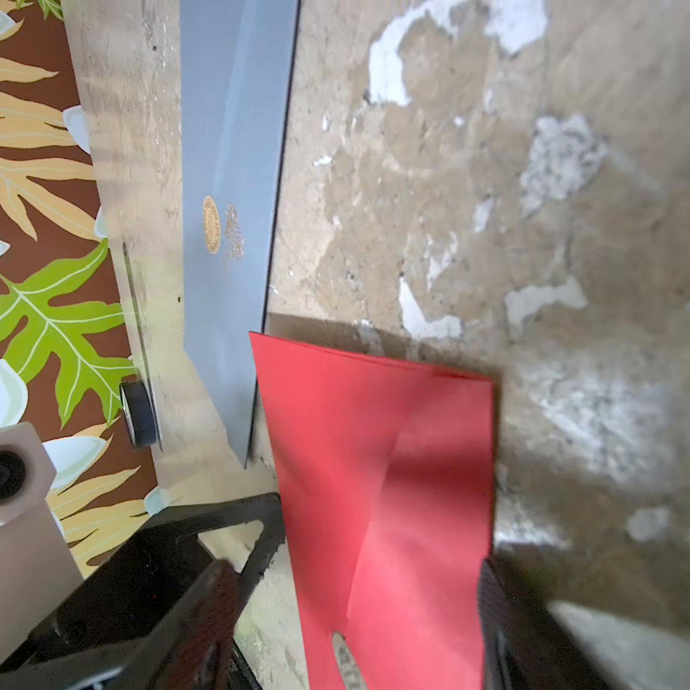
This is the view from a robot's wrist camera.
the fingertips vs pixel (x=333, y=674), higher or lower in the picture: higher
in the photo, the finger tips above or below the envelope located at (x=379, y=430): below
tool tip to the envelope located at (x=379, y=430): 4 cm
